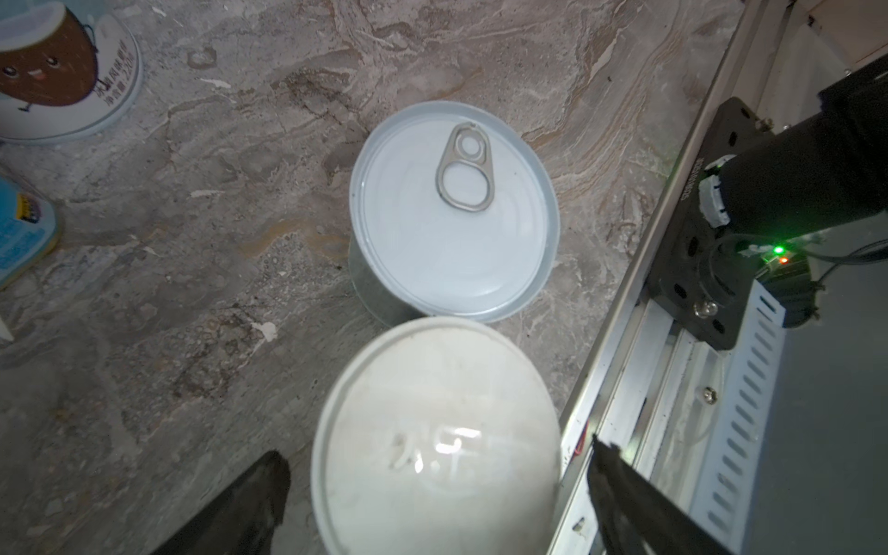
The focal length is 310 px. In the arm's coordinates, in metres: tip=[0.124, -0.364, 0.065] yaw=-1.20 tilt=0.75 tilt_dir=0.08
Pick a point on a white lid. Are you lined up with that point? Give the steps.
White lid: at (436, 467)
Where the gripper would land if lowered straight down: (432, 466)
Gap right in the picture ≈ -0.005 m
Gap up in the picture ≈ 0.005 m
Picture right, in the arm's axes = (cos(yaw), sin(yaw)) = (cos(-1.20), sin(-1.20)) = (0.362, -0.932)
Picture up, in the arm's axes = (-sin(yaw), cos(yaw)) = (0.932, 0.362)
Move = gap right × picture right + gap up × picture up = -0.005 × (0.362, -0.932) + 0.005 × (0.932, 0.362) = (0.003, 0.006) m
New position = tip + move = (0.124, -0.364) + (0.003, 0.006) = (0.127, -0.358) m
Length of the move = √(0.003² + 0.006²) = 0.007 m
Lined up (within 0.02 m)? 0.007 < 0.02, so yes
